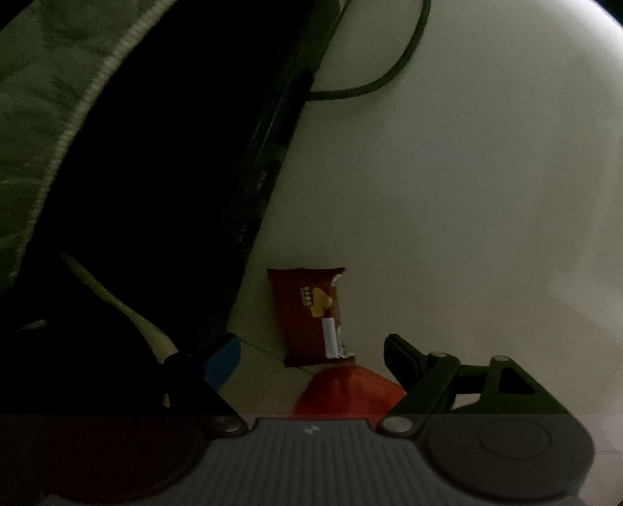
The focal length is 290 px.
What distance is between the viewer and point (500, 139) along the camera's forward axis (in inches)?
5.51

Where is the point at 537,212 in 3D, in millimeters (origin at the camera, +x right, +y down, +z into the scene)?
(145, -35, 142)

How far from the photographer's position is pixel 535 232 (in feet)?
0.476

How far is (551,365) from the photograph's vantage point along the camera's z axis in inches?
6.09

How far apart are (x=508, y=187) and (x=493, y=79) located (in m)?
0.074

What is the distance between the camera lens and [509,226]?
0.490 feet

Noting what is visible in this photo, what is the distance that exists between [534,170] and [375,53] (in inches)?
4.95

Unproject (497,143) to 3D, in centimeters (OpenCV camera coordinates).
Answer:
(11.5, -7.6, 14.1)

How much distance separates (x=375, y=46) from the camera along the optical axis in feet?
0.468

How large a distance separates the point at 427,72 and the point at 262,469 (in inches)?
7.98

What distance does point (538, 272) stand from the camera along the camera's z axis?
0.149 meters

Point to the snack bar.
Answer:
[311,315]

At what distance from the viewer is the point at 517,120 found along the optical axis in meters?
0.134

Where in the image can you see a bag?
(346, 393)

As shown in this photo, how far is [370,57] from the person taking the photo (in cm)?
14.5
